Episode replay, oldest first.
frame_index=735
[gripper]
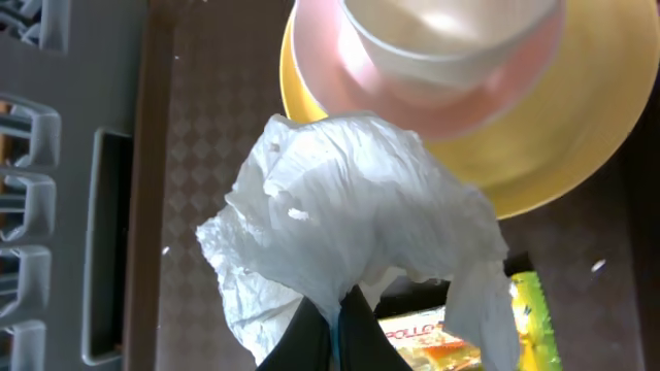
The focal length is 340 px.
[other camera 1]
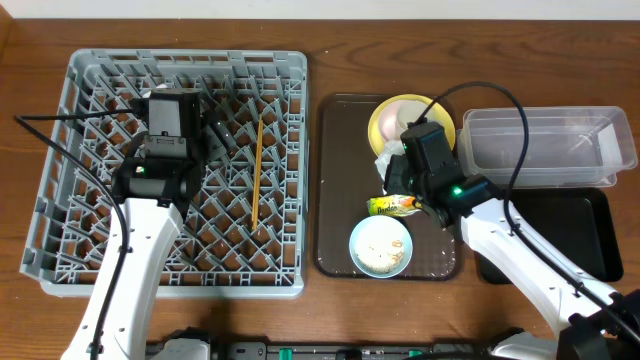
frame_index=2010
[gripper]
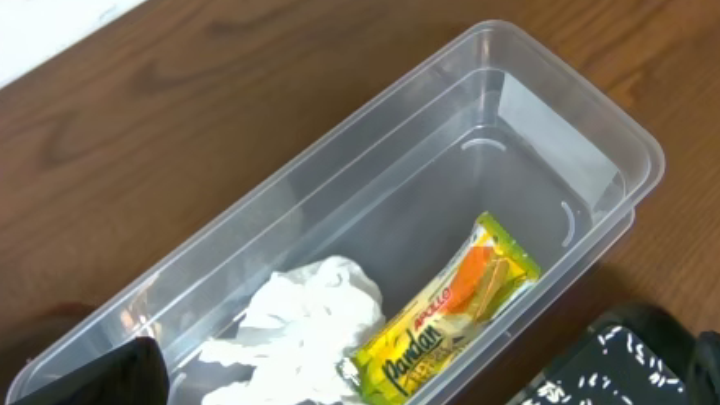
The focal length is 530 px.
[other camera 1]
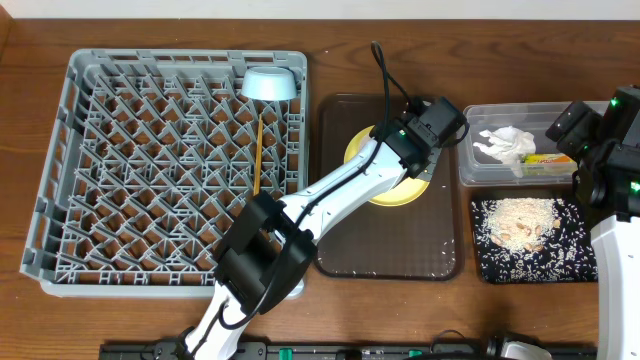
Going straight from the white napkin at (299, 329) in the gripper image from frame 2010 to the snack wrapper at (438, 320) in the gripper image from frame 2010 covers 8 cm.
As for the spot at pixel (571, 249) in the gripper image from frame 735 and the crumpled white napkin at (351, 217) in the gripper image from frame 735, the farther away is the spot at pixel (571, 249) in the gripper image from frame 735.
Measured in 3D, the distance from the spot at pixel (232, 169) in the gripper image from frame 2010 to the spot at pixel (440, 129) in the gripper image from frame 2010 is 16 cm.
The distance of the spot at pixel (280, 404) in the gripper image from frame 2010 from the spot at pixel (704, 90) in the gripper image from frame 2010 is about 37 cm.
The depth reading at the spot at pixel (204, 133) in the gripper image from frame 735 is 24 cm.
